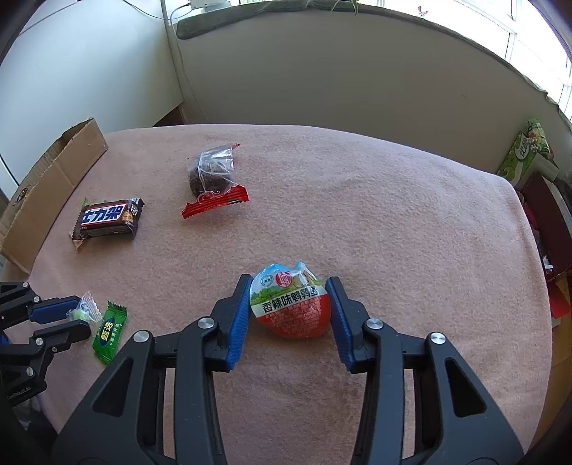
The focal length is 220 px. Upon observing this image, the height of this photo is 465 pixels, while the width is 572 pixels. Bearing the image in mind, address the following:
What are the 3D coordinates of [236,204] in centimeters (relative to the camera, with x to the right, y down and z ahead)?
(-3.9, -1.6, 16.8)

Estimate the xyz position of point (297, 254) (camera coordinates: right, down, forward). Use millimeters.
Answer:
(7, 18, 140)

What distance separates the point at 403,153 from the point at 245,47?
0.559 metres

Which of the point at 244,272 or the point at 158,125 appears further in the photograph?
the point at 158,125

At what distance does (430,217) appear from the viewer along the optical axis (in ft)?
0.492

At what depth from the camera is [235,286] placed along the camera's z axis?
0.129 m

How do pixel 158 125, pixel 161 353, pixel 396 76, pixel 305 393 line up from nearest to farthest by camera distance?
pixel 161 353 → pixel 305 393 → pixel 396 76 → pixel 158 125

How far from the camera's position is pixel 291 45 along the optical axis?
440 mm

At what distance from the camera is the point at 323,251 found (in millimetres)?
140

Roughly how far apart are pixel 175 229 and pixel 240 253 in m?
0.061

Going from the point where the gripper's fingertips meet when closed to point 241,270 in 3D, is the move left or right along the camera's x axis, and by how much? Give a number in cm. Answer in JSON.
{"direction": "left", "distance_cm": 3.0}

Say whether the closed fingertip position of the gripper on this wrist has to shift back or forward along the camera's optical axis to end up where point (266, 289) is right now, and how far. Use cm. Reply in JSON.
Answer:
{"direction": "back", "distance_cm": 2.1}

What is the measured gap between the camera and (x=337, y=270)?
0.131 metres

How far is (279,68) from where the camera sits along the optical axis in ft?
1.650

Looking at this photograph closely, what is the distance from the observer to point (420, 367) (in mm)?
61

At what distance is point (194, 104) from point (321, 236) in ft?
2.495

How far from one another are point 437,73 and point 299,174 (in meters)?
0.563

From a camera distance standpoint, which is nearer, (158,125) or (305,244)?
(305,244)

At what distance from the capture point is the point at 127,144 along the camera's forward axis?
0.255m

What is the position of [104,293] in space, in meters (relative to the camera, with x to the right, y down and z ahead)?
(-0.147, 0.054, 0.125)

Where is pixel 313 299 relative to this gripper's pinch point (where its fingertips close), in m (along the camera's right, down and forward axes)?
(0.012, 0.001, -0.023)

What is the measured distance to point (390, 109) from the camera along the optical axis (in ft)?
1.685

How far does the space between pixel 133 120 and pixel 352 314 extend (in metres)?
0.725

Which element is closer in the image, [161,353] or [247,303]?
[161,353]

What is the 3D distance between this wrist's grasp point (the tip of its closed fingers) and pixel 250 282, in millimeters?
27

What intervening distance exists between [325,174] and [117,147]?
0.322 meters

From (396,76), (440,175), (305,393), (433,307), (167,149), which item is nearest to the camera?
(305,393)
